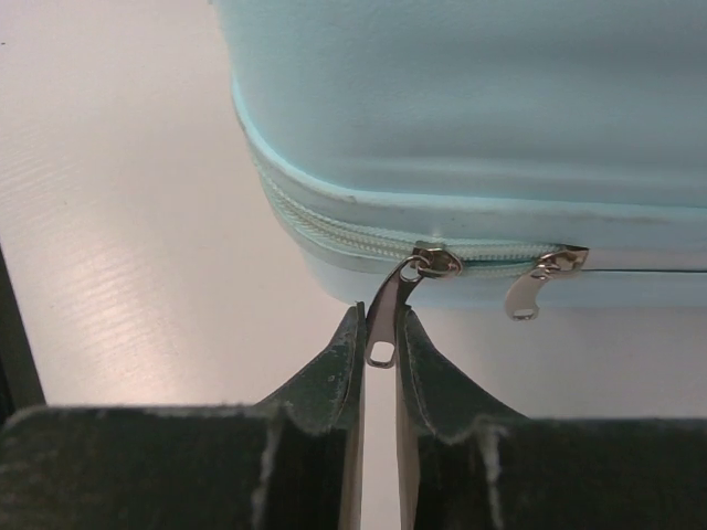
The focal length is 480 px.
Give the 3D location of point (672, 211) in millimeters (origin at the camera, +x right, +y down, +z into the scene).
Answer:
(79, -13, 111)

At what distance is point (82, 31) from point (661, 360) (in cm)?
40.6

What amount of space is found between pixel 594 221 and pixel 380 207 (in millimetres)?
53

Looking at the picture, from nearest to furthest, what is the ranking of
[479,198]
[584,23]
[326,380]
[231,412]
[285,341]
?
[231,412] < [584,23] < [326,380] < [479,198] < [285,341]

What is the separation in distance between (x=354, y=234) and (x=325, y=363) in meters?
0.04

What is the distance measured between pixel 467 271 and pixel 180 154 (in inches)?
8.64

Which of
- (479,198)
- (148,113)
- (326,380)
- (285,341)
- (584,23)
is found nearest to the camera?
(584,23)

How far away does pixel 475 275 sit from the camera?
0.13 m

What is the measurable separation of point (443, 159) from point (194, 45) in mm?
274

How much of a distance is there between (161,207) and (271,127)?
0.648 ft

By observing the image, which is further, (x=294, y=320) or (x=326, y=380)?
(x=294, y=320)

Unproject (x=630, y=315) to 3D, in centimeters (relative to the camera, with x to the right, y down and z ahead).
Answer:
(15.4, 2.8, 25.3)

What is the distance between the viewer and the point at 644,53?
0.236 feet

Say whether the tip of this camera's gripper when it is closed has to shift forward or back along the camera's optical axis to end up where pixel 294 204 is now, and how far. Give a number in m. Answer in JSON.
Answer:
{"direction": "back", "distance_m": 0.021}

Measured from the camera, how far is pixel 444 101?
0.09 metres

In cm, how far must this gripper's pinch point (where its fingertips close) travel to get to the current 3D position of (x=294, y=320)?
11.8

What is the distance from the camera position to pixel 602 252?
127mm

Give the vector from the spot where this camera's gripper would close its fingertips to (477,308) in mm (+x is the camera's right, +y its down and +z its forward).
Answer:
(59, 7, 106)

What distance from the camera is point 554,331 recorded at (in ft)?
0.83

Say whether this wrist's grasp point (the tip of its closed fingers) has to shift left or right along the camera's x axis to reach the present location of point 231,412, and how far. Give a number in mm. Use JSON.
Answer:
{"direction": "left", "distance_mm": 18}

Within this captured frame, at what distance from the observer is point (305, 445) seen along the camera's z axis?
3.7 cm

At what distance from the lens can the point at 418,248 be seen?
124 mm

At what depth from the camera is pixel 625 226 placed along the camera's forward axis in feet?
0.38

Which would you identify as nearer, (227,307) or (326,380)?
(326,380)

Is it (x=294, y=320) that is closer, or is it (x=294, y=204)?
(x=294, y=204)

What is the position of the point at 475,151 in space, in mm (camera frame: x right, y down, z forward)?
(25, -24, 97)

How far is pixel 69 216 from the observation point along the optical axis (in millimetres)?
282
